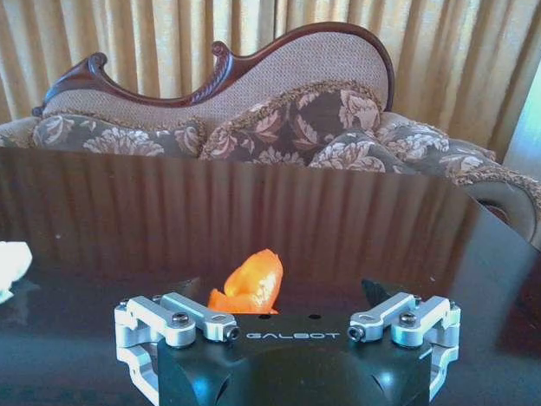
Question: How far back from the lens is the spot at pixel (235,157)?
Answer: ~134 centimetres

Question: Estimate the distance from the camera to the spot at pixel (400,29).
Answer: ~192 centimetres

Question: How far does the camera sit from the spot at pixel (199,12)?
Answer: ~189 centimetres

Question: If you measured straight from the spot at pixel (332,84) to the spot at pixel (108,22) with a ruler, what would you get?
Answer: ~142 centimetres

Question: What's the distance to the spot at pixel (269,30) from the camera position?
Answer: ~191 centimetres

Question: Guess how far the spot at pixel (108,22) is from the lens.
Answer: ~190 centimetres

